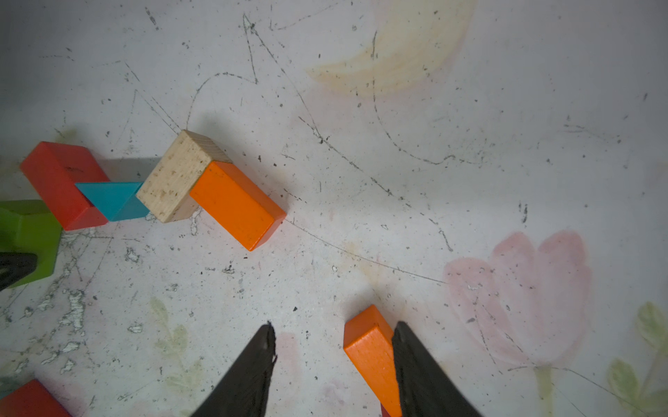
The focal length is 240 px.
- Can you tell me how I should move the hand, sideways, vertically and forward or back, to get to the red block seen at [59, 165]? Tell me briefly.
- Shift 20.5 cm to the left, 3.4 cm up and 10.5 cm forward.
- how much do we shift the wrist sideways to center the fingers on the orange block seen at [367, 333]
Tell me briefly.
- 2.4 cm to the right.
- Along the gripper's pointing direction, would the teal triangle seen at [114, 198] lie beyond a 19 cm advance? True or false?
- False
